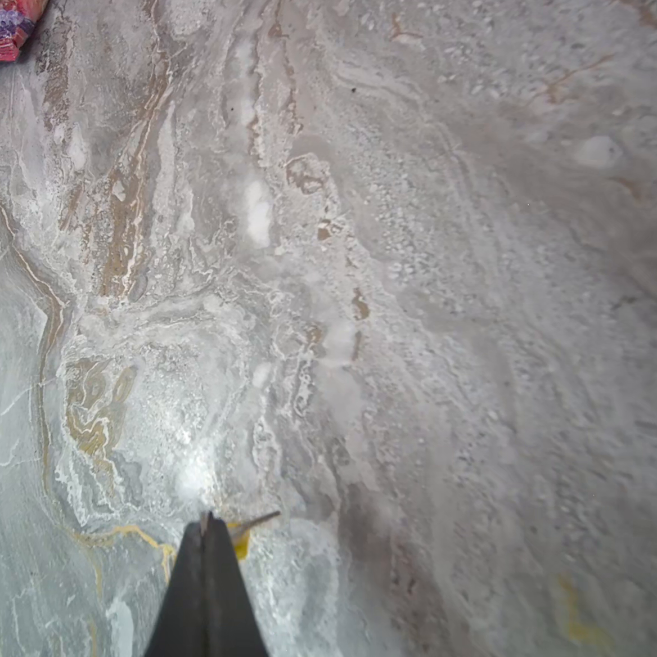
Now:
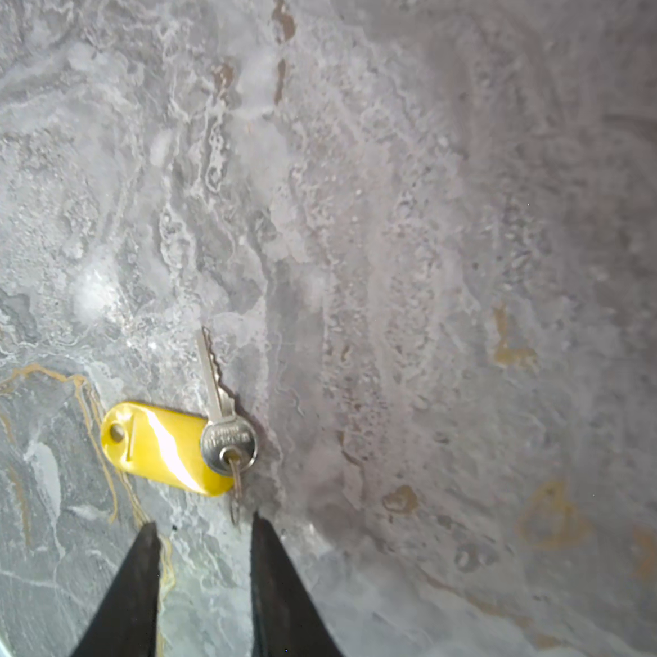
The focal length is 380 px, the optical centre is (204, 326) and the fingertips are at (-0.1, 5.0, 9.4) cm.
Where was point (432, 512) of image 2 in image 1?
out of view
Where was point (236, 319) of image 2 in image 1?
[311, 528]
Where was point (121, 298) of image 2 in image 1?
[215, 485]
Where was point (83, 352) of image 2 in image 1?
[176, 525]
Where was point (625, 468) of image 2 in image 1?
out of view
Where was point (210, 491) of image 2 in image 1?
out of view
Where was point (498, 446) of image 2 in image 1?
out of view
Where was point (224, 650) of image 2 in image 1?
out of view
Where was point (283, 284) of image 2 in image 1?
[354, 506]
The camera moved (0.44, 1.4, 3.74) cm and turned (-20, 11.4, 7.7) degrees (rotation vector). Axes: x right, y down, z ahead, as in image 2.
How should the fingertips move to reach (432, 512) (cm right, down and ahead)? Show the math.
In image 1: out of view, so can't triangulate
Depth by eye ~ 10.3 cm
Right of the camera ~ 6.2 cm
Down from the camera ~ 4.8 cm
Offset = (right, down, depth) - fingertips = (6.2, 4.8, 10.3) - (-0.1, 5.0, 9.4) = (6.3, -0.2, 0.9) cm
Between the fingers? no
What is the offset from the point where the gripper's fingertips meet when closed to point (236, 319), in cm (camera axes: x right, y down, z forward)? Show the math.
In image 1: (311, 528)
Lens distortion: small, but non-square pixels can throw off triangulation
Depth by eye ~ 11.4 cm
Right of the camera = (x - centre x) * depth / focal length = (236 - 204) * 11.4 / 380 = 1.0 cm
Down from the camera = (y - centre y) * depth / focal length = (319 - 326) * 11.4 / 380 = -0.2 cm
Offset = (right, down, depth) - fingertips = (1.0, -0.2, 11.4) - (-0.1, 5.0, 9.4) = (1.1, -5.2, 2.0) cm
Between the fingers? no
